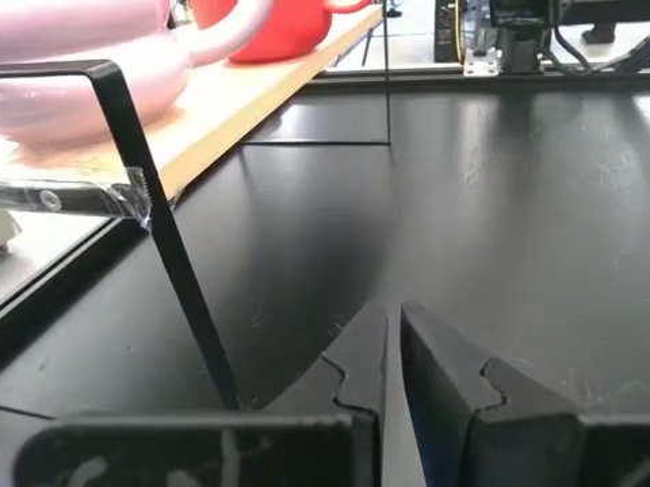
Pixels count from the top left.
Looking through the camera, the lilac mug located at (44, 112) is about 5 inches away.
Only counting the approach direction, the red mug located at (293, 31) is forward of the fingertip plane by 7 inches.
The sideways and vertical offset from the gripper's axis to the red mug located at (293, 31) is 2 inches to the left and 3 inches up.
The left/right displacement of the lilac mug located at (44, 112) relative to the tool tip is 4 inches to the left.
As shown by the wrist cam, the gripper reaches the lilac mug located at (44, 112) in aim by moving up.
